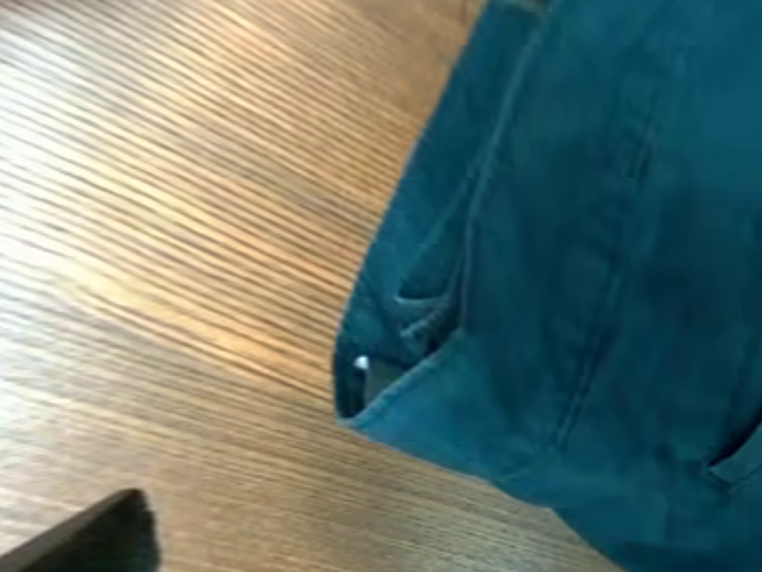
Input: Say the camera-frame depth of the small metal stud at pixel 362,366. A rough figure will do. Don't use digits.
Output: Nineteen centimetres.
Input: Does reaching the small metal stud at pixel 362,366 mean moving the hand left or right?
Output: Left.
